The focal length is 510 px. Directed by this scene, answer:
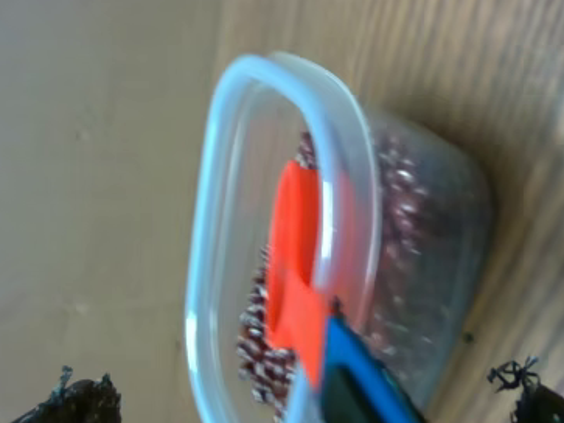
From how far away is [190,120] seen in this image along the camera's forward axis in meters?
0.502

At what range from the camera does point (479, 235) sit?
0.529ft

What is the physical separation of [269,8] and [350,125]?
24.9cm

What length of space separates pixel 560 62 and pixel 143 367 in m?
0.576

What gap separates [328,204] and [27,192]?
43.2 centimetres

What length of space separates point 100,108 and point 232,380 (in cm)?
32.2

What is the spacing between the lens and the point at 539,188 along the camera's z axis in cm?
15.2

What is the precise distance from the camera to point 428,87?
20.0cm

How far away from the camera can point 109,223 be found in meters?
0.520

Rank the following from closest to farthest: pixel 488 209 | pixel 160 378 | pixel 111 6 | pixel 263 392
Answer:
pixel 488 209 → pixel 263 392 → pixel 111 6 → pixel 160 378

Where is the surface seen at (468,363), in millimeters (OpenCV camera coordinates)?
(68, 55, 177)

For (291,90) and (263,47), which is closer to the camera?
(291,90)

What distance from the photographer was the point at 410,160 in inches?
5.96

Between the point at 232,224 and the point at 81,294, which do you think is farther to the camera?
the point at 81,294

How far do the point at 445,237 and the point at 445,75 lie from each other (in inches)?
2.87

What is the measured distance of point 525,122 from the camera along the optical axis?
157mm

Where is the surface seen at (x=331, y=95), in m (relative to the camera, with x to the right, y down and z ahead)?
(0.014, -0.031, 0.135)

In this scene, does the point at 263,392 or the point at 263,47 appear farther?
the point at 263,47

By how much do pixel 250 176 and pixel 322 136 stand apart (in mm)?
97

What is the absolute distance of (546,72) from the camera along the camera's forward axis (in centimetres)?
15.0

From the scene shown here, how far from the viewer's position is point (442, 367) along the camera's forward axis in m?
0.184

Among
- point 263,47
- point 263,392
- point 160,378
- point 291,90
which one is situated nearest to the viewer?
point 291,90

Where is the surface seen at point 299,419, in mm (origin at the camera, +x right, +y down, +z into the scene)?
(5, 58, 140)
